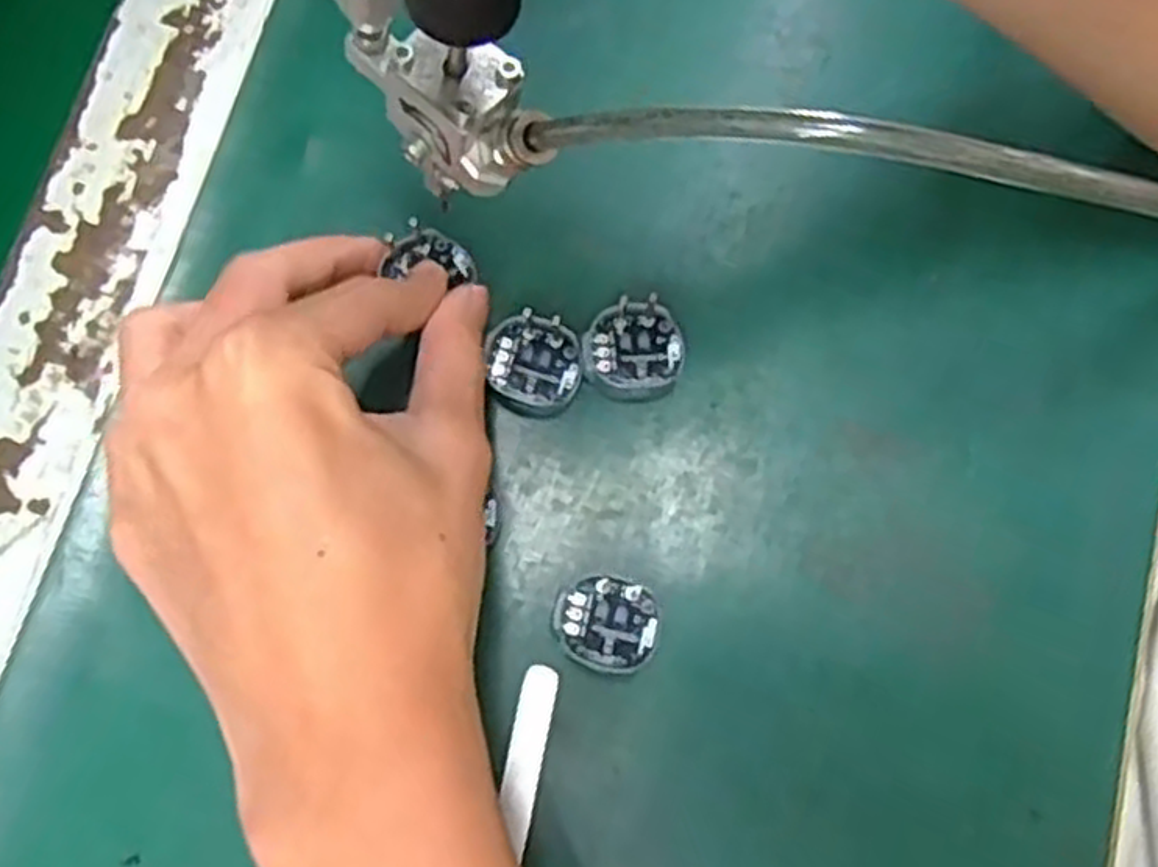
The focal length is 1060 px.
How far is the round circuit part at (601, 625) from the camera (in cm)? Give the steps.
Opposite edges: (556, 623), (659, 623)
True span ≈ 2.8 cm
Apparent span = 659 − 556 = 103 px
Depth = focal length × true span / apparent span = 1060 × 2.8 / 103 = 28.8 cm
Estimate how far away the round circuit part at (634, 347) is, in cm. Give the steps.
Opposite edges: (626, 294), (626, 401)
True span ≈ 3.1 cm
Apparent span = 401 − 294 = 107 px
Depth = focal length × true span / apparent span = 1060 × 3.1 / 107 = 30.7 cm
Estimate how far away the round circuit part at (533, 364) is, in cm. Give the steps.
Opposite edges: (532, 309), (532, 418)
True span ≈ 3.1 cm
Apparent span = 418 − 309 = 109 px
Depth = focal length × true span / apparent span = 1060 × 3.1 / 109 = 30.1 cm
